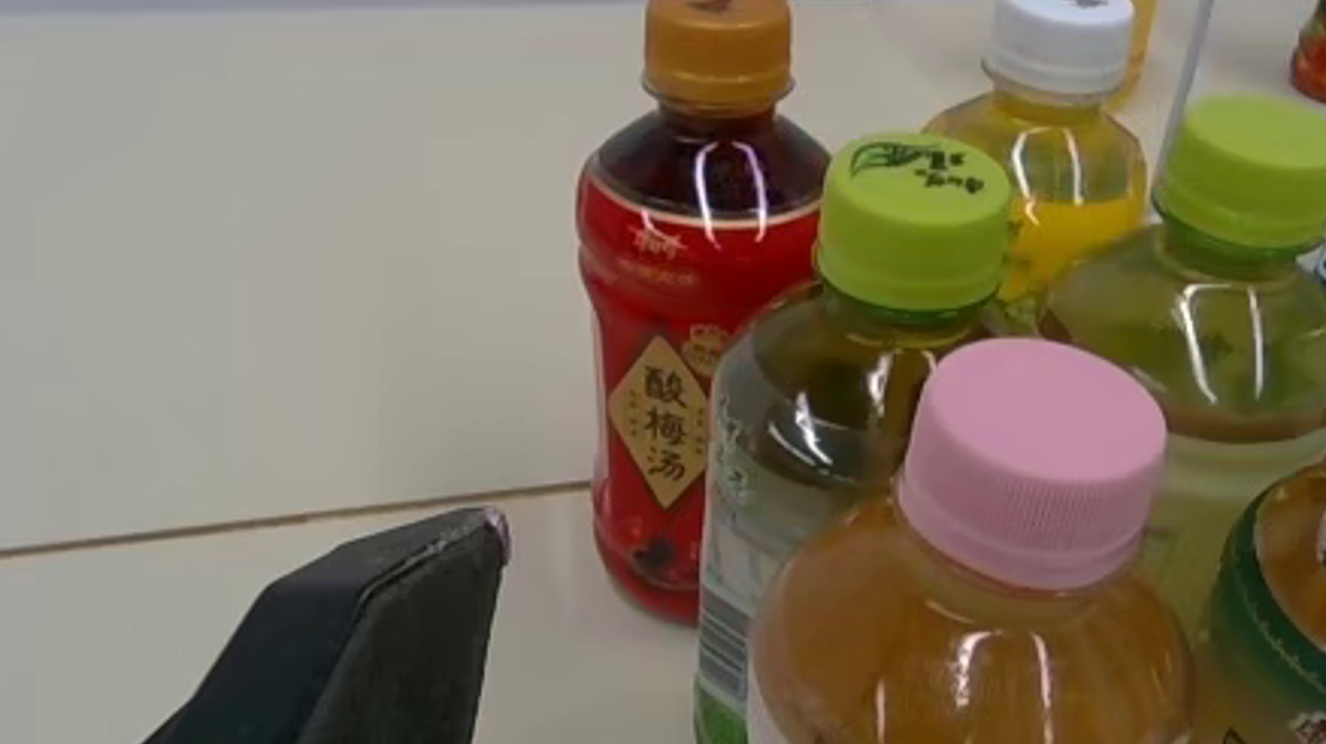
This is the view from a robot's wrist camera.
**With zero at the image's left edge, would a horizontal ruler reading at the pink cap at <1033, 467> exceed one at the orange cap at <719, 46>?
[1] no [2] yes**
2

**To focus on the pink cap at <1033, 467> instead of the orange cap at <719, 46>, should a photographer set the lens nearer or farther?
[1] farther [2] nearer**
2

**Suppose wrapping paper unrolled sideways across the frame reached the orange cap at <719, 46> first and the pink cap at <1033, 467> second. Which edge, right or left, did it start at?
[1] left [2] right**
1

